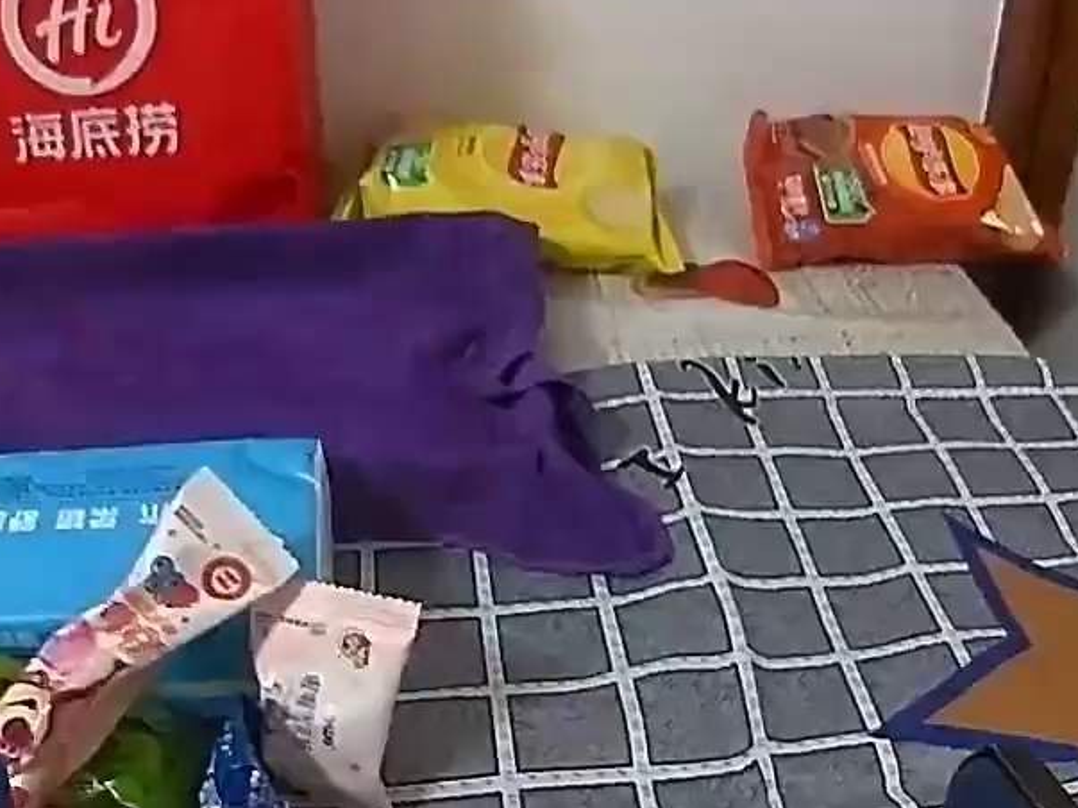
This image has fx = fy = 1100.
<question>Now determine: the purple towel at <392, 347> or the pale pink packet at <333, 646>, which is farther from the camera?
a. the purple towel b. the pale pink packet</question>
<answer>a.</answer>
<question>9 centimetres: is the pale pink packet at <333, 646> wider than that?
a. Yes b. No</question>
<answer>b.</answer>
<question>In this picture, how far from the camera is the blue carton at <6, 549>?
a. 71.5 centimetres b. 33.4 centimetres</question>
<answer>b.</answer>
